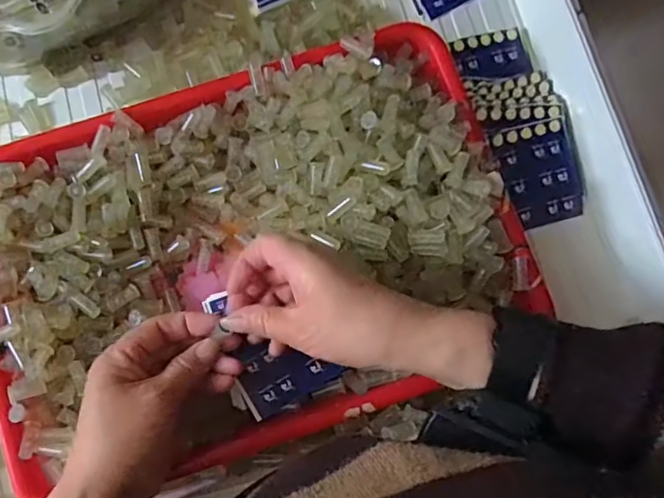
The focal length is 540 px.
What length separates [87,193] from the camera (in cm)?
37.1

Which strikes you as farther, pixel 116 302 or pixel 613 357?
pixel 116 302

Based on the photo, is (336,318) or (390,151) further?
(390,151)

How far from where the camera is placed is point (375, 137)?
40.4 centimetres

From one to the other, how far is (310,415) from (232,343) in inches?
3.03

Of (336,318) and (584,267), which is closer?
(336,318)

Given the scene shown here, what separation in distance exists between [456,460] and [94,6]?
15.26 inches

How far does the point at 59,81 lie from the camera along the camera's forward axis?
0.438 m

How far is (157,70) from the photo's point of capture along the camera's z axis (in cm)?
44.1

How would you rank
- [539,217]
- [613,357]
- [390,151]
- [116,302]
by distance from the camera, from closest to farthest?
[613,357] < [116,302] < [390,151] < [539,217]

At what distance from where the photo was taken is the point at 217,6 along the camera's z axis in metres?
0.466

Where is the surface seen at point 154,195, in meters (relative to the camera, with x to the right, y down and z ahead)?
(-0.132, -0.040, 0.388)

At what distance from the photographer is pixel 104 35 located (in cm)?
45.0

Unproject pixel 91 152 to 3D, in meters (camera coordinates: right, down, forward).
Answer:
(-0.175, -0.071, 0.377)

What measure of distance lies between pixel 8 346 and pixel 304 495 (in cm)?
22.8

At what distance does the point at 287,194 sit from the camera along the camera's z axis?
406 millimetres

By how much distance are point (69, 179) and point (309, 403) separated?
9.43 inches

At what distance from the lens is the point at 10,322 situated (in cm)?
33.9

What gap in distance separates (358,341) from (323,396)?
93 millimetres

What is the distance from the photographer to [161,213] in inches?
15.63

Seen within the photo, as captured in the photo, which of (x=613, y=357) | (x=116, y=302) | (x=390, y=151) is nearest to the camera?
(x=613, y=357)

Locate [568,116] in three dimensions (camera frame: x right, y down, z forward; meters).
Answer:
(0.190, -0.107, 0.490)

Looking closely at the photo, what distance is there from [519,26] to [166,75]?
308mm
